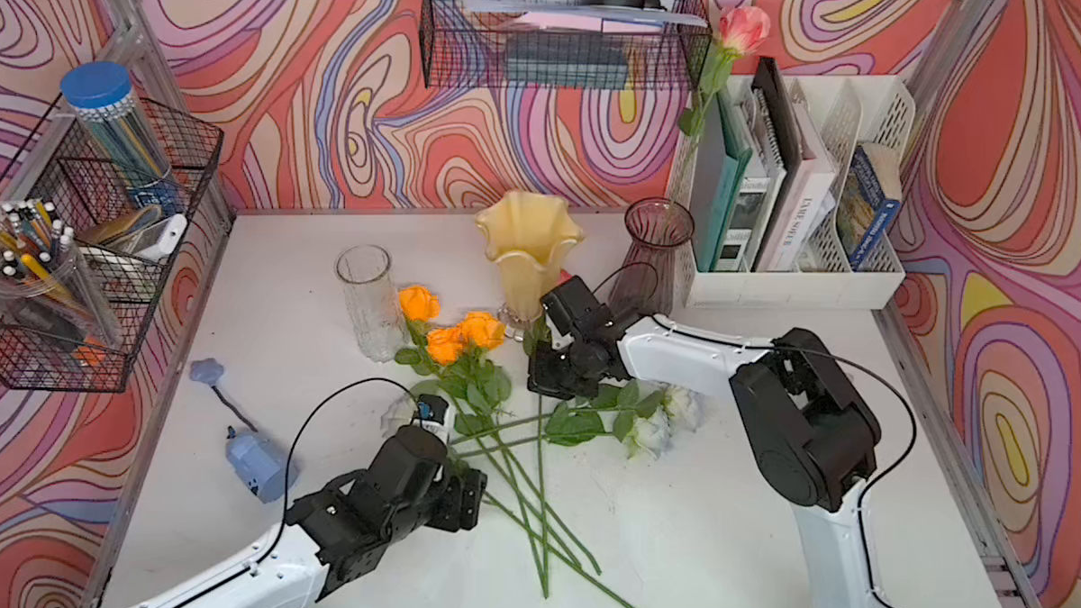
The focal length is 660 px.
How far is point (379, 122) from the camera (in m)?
1.124
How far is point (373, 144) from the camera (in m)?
1.157
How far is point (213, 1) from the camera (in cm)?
95.2
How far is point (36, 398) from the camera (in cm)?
78.3
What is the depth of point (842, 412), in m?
0.569
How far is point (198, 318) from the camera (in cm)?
111.5
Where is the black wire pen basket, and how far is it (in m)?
(61, 281), 0.631 m
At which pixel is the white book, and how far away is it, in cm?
(812, 187), 91.6 cm
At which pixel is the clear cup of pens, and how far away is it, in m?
(27, 254), 0.575 m
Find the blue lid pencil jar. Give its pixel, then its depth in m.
(107, 94), 0.703 m
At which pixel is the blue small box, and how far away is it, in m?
(865, 214), 1.030 m
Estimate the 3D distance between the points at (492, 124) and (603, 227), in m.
0.337
